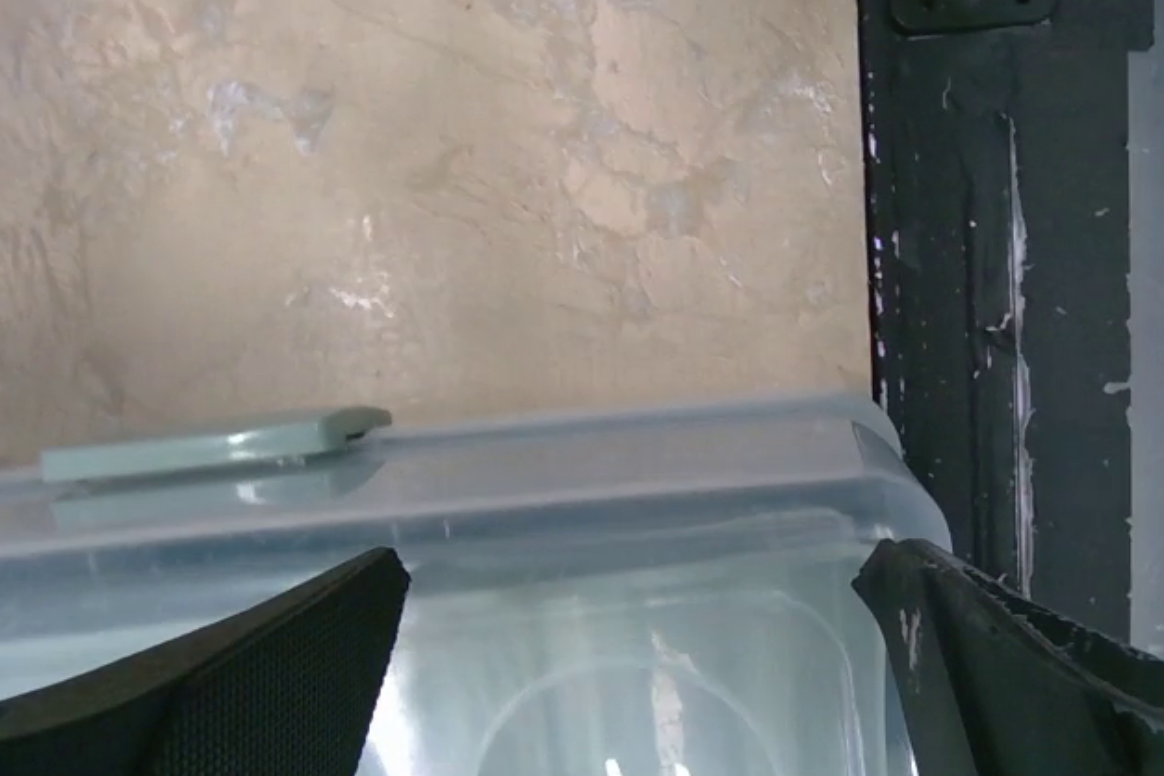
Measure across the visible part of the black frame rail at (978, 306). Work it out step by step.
Physical span ≈ 11.2 cm
Edges: (875, 306), (1129, 306)
Apparent span = 1129 − 875 = 254 px
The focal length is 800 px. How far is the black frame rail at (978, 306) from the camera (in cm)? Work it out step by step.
Distance = focal length × physical span ÷ apparent span = 800 × 11.2 ÷ 254 = 35.3 cm
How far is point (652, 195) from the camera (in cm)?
35.6
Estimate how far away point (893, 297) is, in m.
0.36
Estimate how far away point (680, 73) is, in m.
0.35
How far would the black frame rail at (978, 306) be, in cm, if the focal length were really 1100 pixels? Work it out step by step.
Distance = focal length × physical span ÷ apparent span = 1100 × 11.2 ÷ 254 = 48.5 cm
